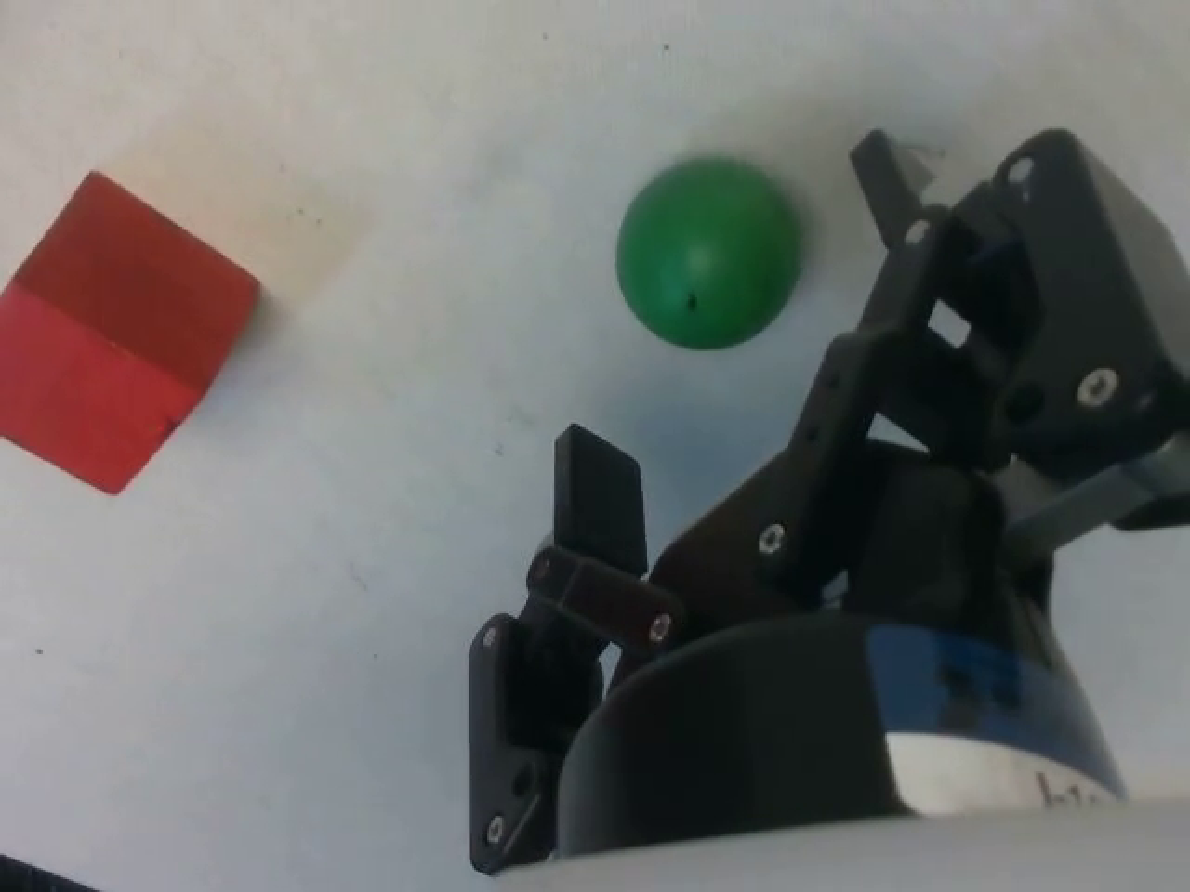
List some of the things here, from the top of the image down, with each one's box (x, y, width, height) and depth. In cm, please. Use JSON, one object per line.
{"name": "green ball", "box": [617, 158, 184, 191], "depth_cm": 24.9}
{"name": "red cube", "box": [0, 173, 260, 321], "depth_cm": 26.6}

